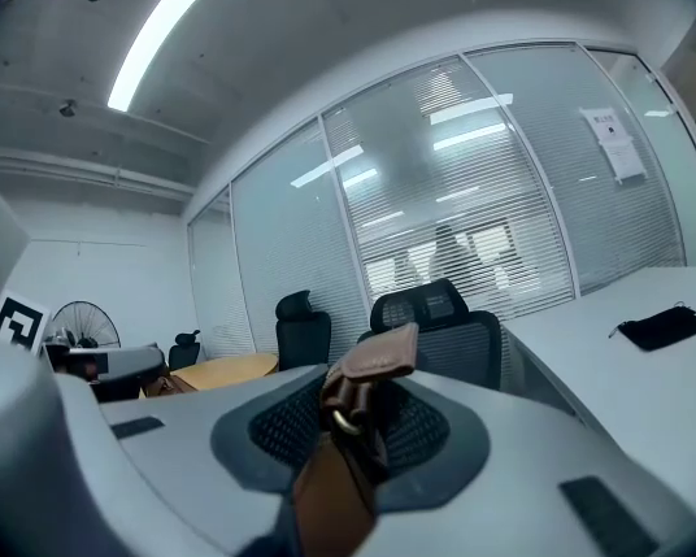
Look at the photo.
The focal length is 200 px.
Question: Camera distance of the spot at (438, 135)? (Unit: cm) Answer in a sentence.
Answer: Along the camera's viewing axis, the spot at (438, 135) is 86.4 cm out.

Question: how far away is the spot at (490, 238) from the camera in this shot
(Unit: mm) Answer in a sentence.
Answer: In this image, the depth of the spot at (490, 238) is roughly 808 mm.

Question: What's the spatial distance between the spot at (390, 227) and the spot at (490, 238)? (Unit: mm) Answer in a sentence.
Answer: The spot at (390, 227) and the spot at (490, 238) sit about 512 mm from each other.

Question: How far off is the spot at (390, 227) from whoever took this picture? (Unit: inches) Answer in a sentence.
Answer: The estimated depth of the spot at (390, 227) from the camera is 40.2 in.

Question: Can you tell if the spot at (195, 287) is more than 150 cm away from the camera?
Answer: Yes.

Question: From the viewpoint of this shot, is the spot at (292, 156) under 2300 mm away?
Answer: Yes.

